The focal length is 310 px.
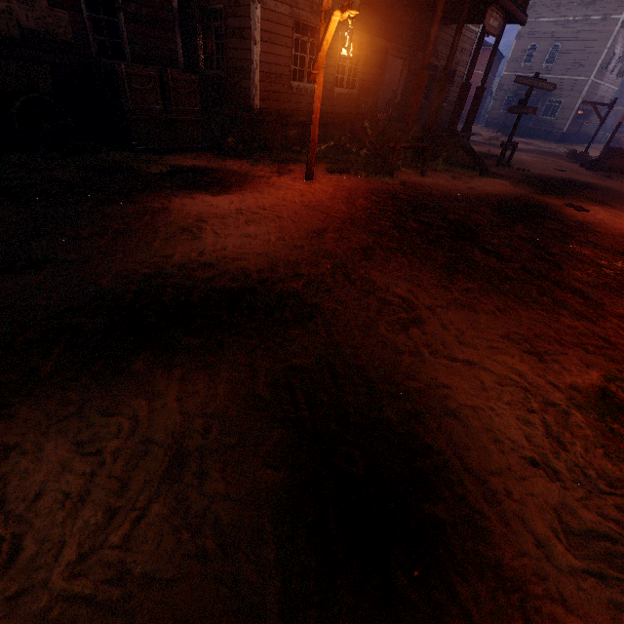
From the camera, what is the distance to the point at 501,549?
1705 millimetres

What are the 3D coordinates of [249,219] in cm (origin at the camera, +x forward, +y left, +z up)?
(524, 106, 155)

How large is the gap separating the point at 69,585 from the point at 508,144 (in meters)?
17.5

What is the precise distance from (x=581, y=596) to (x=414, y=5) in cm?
1583

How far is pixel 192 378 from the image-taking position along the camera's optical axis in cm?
242

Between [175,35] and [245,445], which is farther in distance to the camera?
[175,35]

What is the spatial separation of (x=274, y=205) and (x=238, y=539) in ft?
17.9

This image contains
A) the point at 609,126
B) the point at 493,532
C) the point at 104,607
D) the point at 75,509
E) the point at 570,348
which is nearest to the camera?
the point at 104,607

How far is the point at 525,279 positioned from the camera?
15.0ft

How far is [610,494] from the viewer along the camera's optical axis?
202 centimetres

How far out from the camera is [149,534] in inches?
62.3

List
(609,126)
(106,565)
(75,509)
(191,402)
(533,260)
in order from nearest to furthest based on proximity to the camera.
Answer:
(106,565) → (75,509) → (191,402) → (533,260) → (609,126)

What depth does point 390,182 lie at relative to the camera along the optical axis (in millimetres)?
8586

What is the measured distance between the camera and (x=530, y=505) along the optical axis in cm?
191

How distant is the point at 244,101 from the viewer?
9148mm

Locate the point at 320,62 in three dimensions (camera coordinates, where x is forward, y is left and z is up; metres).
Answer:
(6.23, -0.17, 4.97)

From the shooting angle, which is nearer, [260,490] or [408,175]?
[260,490]

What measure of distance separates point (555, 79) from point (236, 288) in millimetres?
40663

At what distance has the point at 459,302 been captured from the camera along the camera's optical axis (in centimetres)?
380

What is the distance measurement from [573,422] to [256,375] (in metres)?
2.55

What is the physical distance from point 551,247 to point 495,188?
4768 millimetres

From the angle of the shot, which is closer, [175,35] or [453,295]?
[453,295]

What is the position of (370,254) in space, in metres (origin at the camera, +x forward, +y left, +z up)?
(4.64, -0.86, 0.85)
